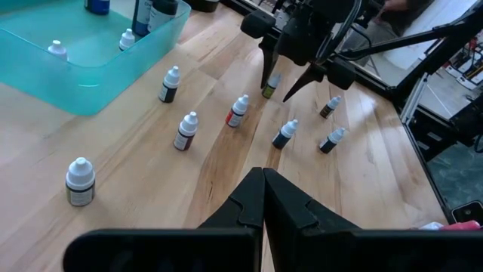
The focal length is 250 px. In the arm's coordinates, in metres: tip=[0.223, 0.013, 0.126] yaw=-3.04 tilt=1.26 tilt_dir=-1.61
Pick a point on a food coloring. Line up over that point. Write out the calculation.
Food coloring: pixel (186, 131)
Spot straight below the gripper: below the picture
Offset right in the picture ≈ -0.035 m
Offset up in the picture ≈ 0.127 m
Picture right, in the arm's axes = (cos(yaw), sin(yaw)) = (cos(-3.04), sin(-3.04)) = (-0.995, -0.101)
Picture up, in the arm's axes = (-sin(yaw), cos(yaw)) = (0.101, -0.995)
Move = offset right · picture right + offset up · picture up = -0.035 · (-0.995, -0.101) + 0.127 · (0.101, -0.995) = (0.048, -0.123) m
Goal = tip + move = (0.223, 0.013) + (0.048, -0.123) = (0.271, -0.110) m
Length of the move = √(0.048² + (-0.123)²) = 0.132 m
Lined up before the move (within 0.02 m)? 0.132 ≥ 0.02, so no
